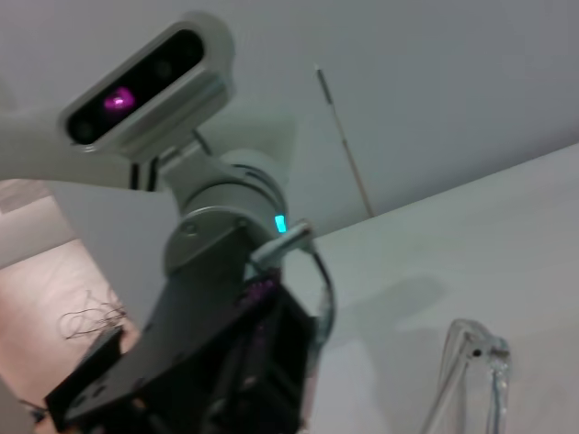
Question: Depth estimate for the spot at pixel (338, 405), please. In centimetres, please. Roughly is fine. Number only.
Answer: 45

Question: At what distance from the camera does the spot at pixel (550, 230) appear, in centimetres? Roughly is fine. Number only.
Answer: 57

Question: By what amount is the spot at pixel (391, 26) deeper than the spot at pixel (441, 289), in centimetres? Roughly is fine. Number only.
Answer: 11

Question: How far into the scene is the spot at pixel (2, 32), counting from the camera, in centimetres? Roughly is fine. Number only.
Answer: 63

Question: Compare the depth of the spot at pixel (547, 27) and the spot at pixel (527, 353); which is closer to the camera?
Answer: spot at pixel (527, 353)

